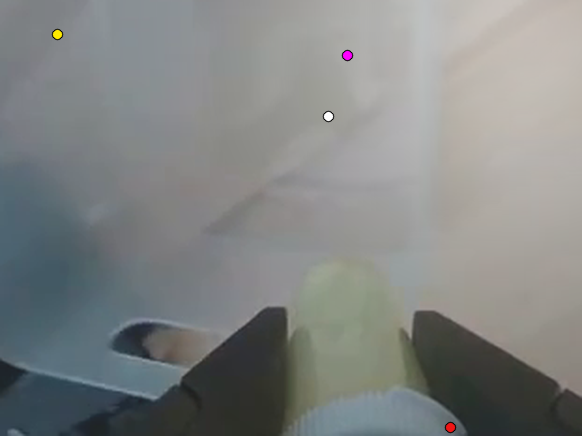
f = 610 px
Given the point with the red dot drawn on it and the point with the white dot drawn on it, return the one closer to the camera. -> The point with the red dot drawn on it
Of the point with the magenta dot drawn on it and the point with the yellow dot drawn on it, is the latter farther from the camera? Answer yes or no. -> Yes
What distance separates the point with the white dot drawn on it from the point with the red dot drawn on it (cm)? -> Approximately 15.1 centimeters
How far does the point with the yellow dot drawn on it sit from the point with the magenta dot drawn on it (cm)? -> Approximately 11.7 centimeters
